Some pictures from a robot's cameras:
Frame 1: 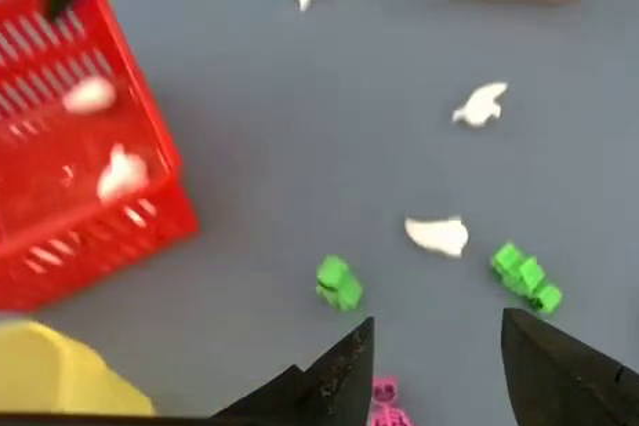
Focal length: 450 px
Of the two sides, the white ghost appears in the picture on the right.
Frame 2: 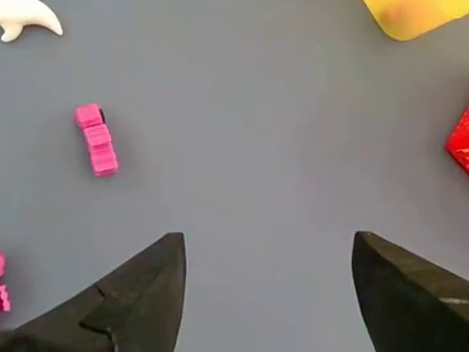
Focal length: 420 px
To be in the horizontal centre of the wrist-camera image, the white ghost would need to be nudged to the right.
